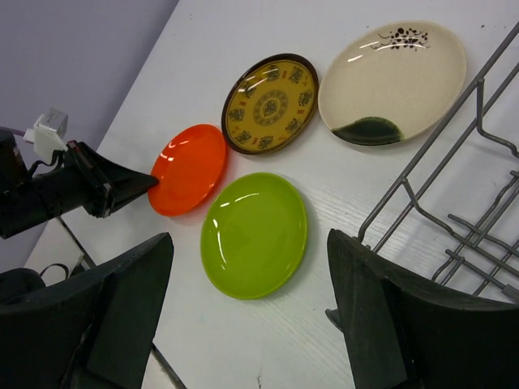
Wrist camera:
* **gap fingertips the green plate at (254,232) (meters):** 0.237
